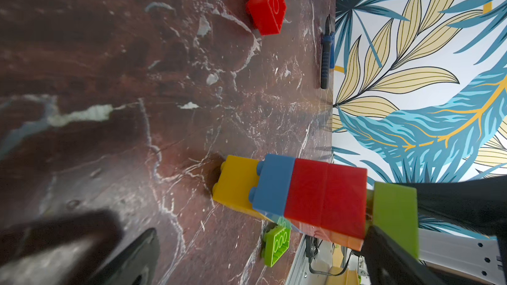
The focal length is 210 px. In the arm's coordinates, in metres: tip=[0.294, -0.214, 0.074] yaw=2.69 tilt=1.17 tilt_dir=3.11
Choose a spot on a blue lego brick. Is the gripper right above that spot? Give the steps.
Blue lego brick: pixel (267, 197)
Where the gripper would land: (169, 207)
Offset right in the image: about 0.020 m
Offset up in the image: about 0.006 m
Image right, in the arm's axes = (cos(yaw), sin(yaw)) = (cos(2.69), sin(2.69)) = (-0.900, 0.436)
Image up, in the arm's axes = (-sin(yaw), cos(yaw)) = (-0.436, -0.900)
Move = offset right * image right + offset up * image up = 0.020 * (-0.900, 0.436) + 0.006 * (-0.436, -0.900) = (-0.021, 0.003) m
New position = tip + move = (0.294, -0.214) + (-0.021, 0.003) = (0.273, -0.211) m
Distance to move = sqrt((-0.021)^2 + 0.003^2) = 0.021 m
Lined up (within 0.02 m)? 0.021 >= 0.02, so no
